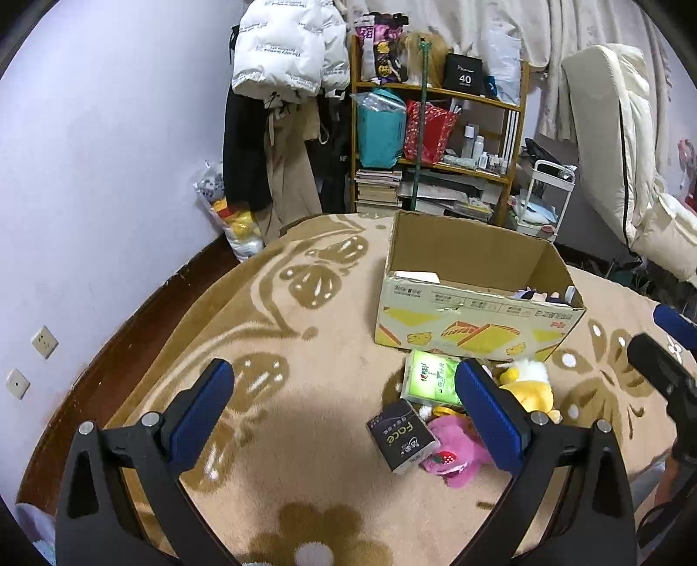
Depth ordering question: the green tissue pack at (428, 377) in front of the wooden shelf at (475, 173) relative to the camera? Return a boolean.
=> true
Given the yellow plush at (529, 392) and the open cardboard box at (478, 322), return the one closer to the camera.
=> Going with the yellow plush.
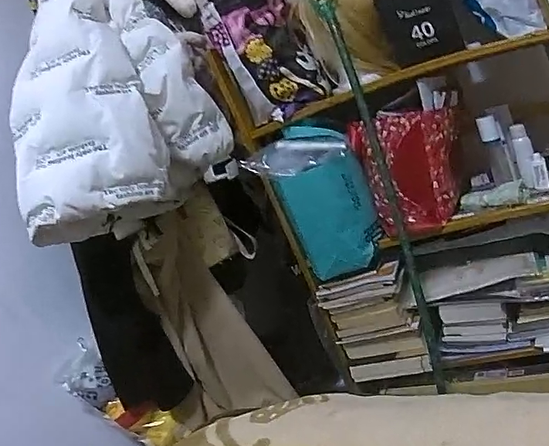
Depth ordering question: the surface at (186, 58) in front of the surface at (68, 403) relative to the camera? Return a boolean.
=> true
Given the surface at (19, 110) and the surface at (220, 289), return the one closer to the camera.
=> Going with the surface at (19, 110).
